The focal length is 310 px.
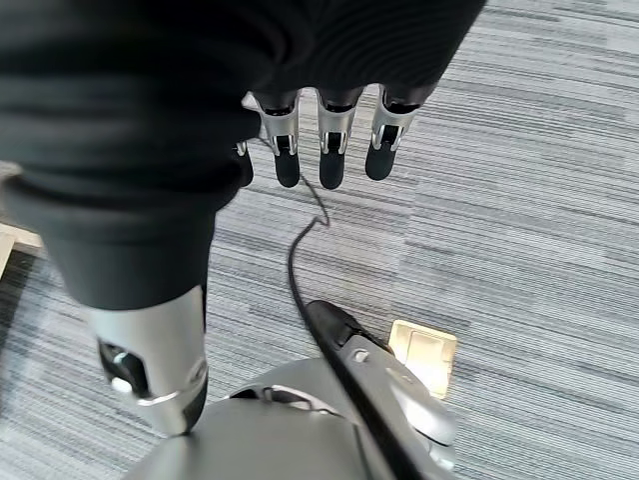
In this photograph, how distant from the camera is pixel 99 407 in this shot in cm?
58.8

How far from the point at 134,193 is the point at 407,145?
26.38 inches

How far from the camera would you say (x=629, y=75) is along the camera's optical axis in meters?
0.620

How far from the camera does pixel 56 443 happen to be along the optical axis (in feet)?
1.936

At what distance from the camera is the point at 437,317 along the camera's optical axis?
0.573 metres

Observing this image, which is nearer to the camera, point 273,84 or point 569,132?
point 273,84

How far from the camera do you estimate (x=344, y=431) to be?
0.150m

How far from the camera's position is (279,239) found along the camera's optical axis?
0.593m

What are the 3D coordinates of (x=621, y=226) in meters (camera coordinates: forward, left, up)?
(0.576, -0.585, 0.052)

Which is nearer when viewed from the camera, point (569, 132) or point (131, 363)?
point (131, 363)

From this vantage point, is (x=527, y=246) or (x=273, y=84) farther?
(x=527, y=246)

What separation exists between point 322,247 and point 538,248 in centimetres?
39.5

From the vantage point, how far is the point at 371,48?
6.6cm

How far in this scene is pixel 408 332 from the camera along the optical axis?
567 millimetres

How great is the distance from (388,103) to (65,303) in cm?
74.8

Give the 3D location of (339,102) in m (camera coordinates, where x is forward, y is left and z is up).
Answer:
(0.127, -0.014, 0.061)

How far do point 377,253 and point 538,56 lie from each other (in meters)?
0.530

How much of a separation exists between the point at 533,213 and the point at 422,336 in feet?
1.022

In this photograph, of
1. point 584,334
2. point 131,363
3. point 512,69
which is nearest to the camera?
point 131,363

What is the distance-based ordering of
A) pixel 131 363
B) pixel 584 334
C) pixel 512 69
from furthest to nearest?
pixel 512 69, pixel 584 334, pixel 131 363

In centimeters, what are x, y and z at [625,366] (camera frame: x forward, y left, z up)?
(52.8, -54.7, -19.0)

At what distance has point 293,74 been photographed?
7.0 cm

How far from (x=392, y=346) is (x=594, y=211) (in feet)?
1.483
